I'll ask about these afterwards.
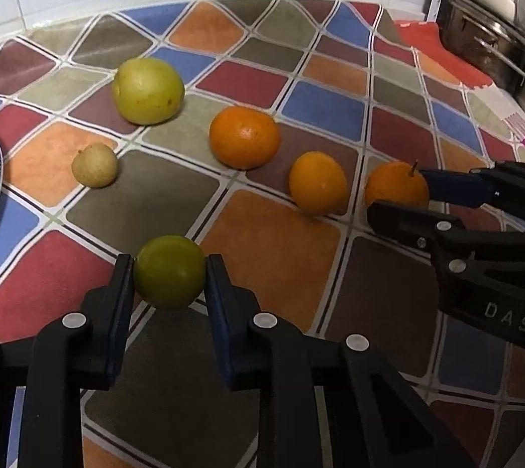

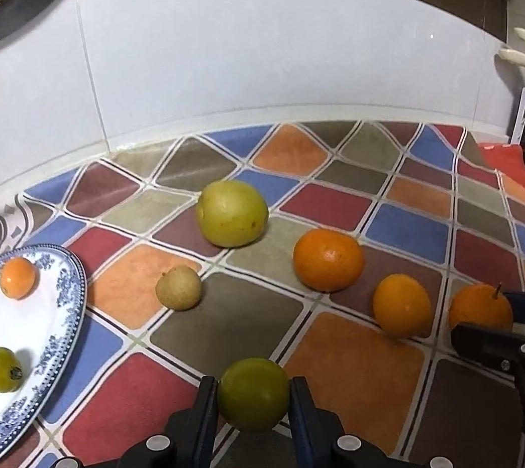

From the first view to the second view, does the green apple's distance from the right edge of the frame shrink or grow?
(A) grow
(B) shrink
(B) shrink
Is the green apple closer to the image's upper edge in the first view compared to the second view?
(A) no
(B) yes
(B) yes
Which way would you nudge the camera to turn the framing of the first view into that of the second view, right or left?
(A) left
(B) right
(A) left
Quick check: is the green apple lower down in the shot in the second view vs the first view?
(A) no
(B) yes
(B) yes
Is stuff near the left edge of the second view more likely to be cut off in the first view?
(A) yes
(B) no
(A) yes
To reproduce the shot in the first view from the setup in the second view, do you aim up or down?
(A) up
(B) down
(B) down
